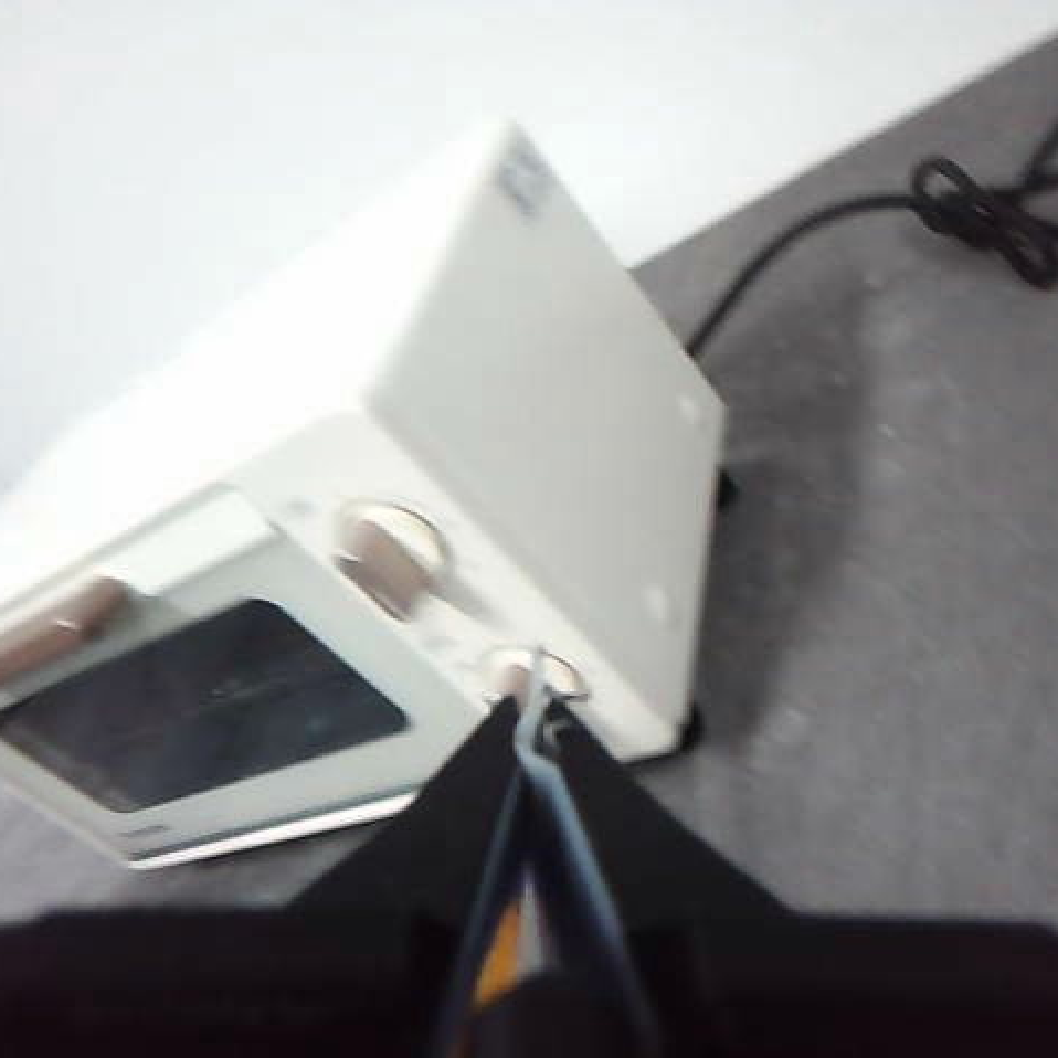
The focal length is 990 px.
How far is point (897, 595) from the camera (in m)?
0.388
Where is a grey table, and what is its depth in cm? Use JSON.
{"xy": [959, 665], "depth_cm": 34.8}
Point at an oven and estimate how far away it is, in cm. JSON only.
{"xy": [475, 422], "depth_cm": 32.6}
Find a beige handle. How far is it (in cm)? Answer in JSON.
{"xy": [16, 646], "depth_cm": 36.9}
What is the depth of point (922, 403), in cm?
46.0
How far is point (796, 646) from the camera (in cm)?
40.2
